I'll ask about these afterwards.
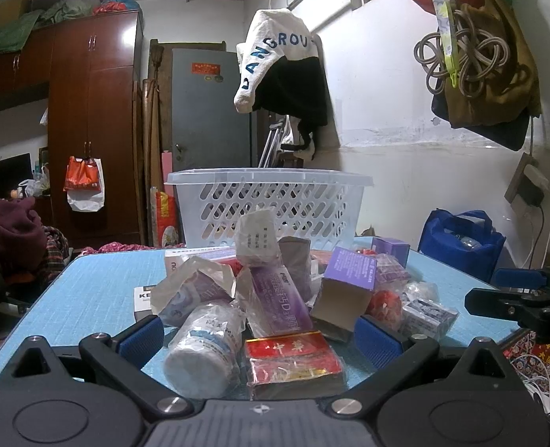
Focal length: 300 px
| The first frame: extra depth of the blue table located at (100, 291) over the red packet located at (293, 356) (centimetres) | 13.0 |
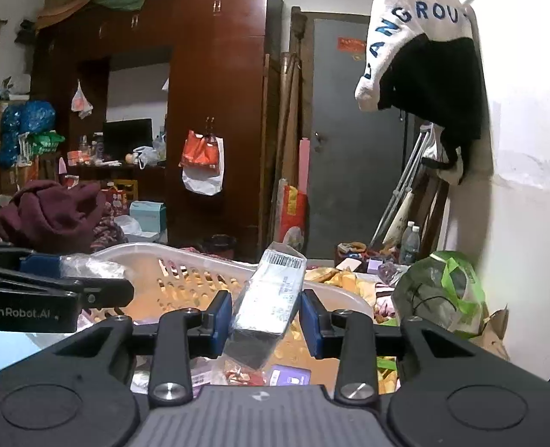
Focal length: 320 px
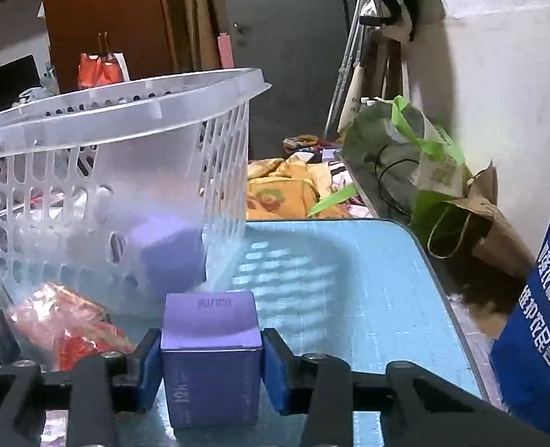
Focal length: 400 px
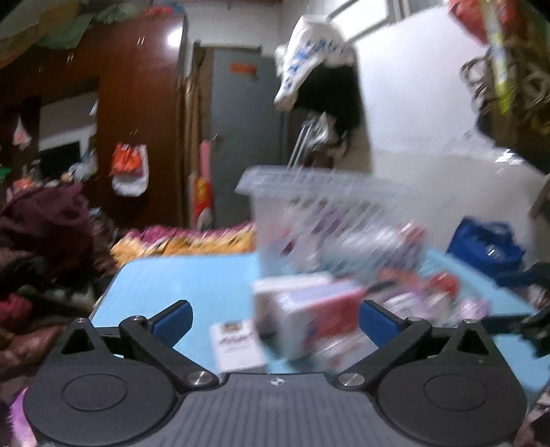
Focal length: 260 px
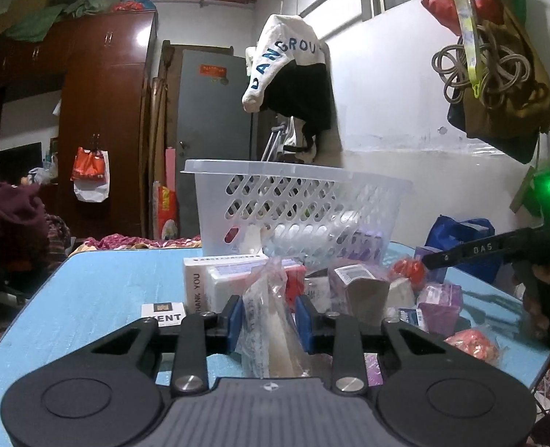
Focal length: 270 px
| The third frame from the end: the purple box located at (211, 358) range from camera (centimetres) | 11.4 |
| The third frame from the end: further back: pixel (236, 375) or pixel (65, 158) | pixel (65, 158) |
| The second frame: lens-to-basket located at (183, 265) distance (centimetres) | 34.0 |
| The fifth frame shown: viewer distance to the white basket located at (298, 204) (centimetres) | 29.1 |
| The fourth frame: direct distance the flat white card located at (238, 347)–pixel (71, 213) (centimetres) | 80.1 |
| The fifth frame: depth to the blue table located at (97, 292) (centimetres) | 23.0 |
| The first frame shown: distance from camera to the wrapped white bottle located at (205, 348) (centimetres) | 15.2 |
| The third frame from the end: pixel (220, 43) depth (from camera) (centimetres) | 240.4 |
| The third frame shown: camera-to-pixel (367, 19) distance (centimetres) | 116.1 |
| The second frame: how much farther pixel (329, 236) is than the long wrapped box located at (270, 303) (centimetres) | 247.9 |
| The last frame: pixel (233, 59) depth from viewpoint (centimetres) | 241.6 |
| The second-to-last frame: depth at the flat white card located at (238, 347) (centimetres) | 18.2 |
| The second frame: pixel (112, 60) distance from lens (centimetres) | 245.1 |
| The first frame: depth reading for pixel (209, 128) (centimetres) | 264.5 |
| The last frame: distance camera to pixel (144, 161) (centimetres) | 217.7 |
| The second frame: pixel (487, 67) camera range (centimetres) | 83.7 |
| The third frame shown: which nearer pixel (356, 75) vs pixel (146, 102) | pixel (146, 102) |
